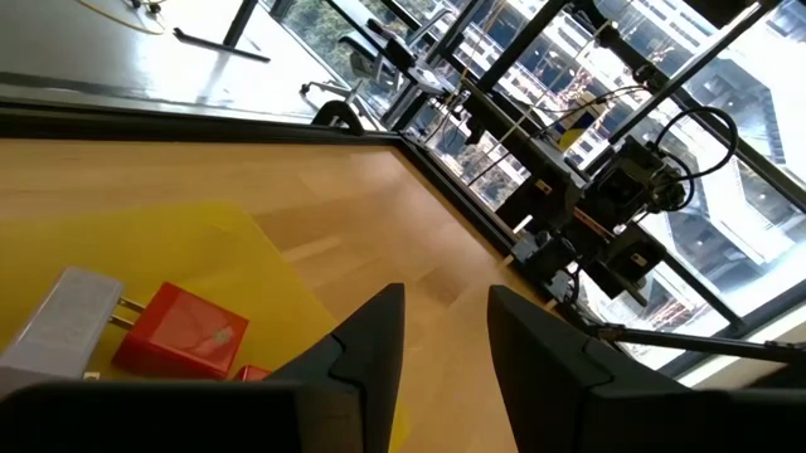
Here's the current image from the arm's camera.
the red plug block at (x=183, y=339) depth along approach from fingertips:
3.7 in
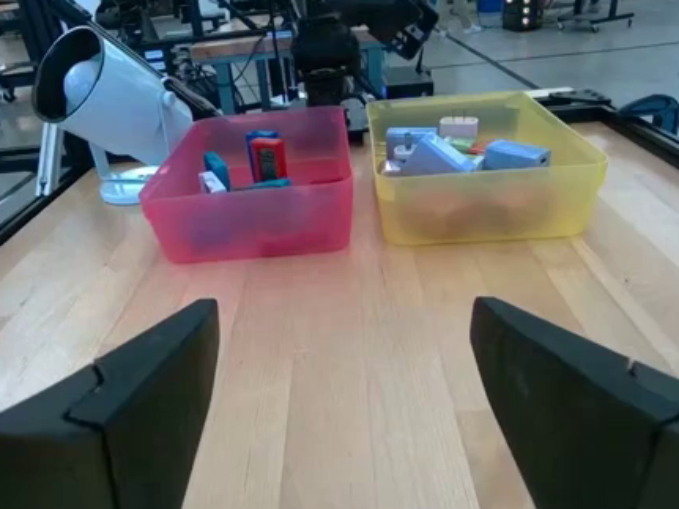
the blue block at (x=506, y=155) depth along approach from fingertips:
15.2 in
